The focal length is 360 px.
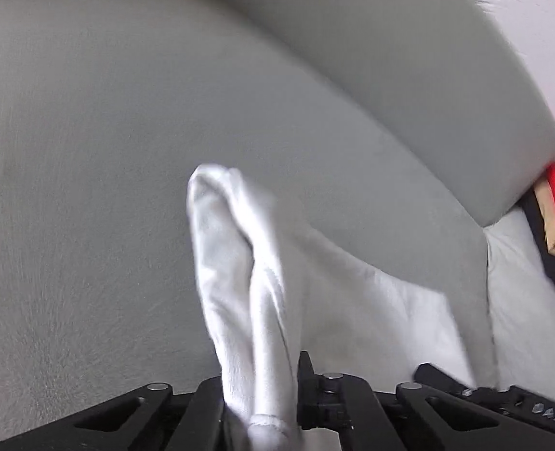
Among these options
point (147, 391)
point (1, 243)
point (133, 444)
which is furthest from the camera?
point (1, 243)

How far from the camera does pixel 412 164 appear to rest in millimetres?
446

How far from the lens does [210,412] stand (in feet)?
0.25

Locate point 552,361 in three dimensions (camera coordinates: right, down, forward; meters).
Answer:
(0.400, 0.181, 0.376)

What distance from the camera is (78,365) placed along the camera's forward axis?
0.11 m

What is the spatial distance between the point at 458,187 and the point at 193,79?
44.4cm

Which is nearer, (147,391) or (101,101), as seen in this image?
(147,391)

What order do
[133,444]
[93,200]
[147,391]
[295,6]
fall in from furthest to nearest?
1. [295,6]
2. [93,200]
3. [147,391]
4. [133,444]

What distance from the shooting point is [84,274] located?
13.4 centimetres

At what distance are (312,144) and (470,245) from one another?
30.2 cm

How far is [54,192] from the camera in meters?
0.14

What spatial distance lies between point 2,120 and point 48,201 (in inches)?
2.41

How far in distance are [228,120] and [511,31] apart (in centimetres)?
57.9

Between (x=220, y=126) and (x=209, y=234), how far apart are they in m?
0.12

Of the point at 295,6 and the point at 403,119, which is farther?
the point at 403,119

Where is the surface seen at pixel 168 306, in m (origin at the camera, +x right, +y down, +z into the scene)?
(-0.048, 0.035, 0.150)

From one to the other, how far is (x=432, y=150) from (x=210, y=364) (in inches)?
18.50

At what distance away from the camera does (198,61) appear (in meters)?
0.28

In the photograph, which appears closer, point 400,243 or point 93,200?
point 93,200

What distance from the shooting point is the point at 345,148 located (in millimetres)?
348

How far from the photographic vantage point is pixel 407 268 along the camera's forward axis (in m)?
0.31

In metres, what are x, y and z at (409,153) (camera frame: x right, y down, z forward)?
(0.179, -0.103, 0.463)

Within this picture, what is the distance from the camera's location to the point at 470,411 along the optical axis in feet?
0.23
